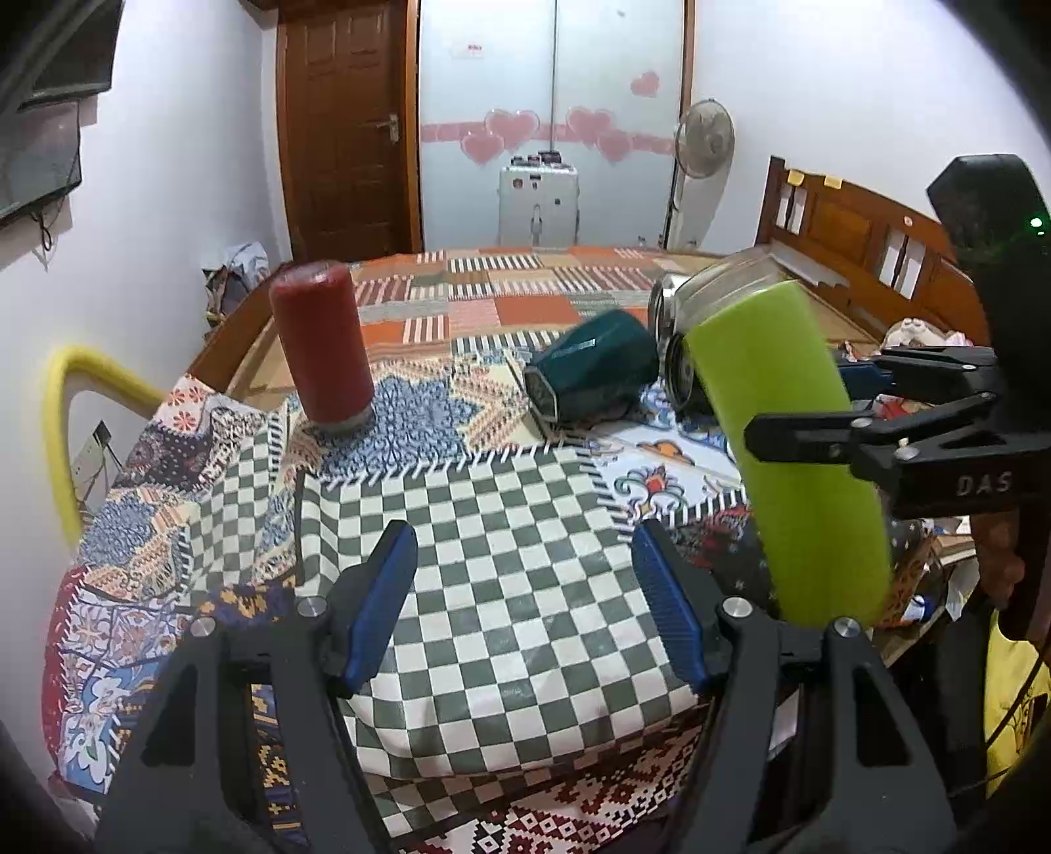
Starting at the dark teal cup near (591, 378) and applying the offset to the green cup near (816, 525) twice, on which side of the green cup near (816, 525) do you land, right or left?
right
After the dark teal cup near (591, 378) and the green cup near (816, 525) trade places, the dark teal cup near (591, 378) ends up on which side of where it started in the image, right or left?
right
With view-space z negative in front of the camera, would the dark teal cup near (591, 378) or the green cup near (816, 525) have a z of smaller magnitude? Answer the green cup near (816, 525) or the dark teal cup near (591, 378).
the green cup
